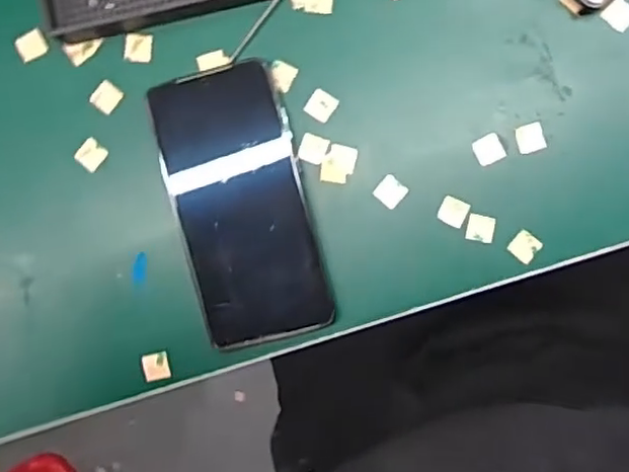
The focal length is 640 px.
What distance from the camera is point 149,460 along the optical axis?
118.0 cm

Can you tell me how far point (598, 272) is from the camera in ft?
1.56

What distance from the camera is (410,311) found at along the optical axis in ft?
1.27

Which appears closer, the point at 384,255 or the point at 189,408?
the point at 384,255

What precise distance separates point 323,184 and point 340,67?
0.07m

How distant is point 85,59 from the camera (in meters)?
0.41

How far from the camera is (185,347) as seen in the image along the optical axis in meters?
0.41

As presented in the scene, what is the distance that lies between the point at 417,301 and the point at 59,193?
0.759ft

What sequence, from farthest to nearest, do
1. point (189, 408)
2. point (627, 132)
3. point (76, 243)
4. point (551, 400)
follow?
point (189, 408) > point (551, 400) > point (76, 243) > point (627, 132)

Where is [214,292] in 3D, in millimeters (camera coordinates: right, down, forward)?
(-59, 33, 391)

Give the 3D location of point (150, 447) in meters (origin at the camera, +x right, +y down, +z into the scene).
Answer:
(-0.287, 0.372, 1.175)

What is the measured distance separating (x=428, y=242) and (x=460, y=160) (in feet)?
0.17

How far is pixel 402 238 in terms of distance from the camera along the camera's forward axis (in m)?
0.39

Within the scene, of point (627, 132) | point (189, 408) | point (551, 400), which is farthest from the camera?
point (189, 408)

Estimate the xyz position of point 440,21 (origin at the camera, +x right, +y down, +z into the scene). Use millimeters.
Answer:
(75, -127, 372)

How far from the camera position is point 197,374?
40.9 cm

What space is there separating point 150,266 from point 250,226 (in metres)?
0.07

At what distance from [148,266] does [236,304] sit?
0.06 meters

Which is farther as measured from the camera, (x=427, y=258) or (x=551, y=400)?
(x=551, y=400)

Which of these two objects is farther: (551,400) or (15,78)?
(551,400)

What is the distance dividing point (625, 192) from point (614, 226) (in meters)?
0.02

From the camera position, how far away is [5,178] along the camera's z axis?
0.42m

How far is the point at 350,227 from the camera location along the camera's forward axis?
1.268ft
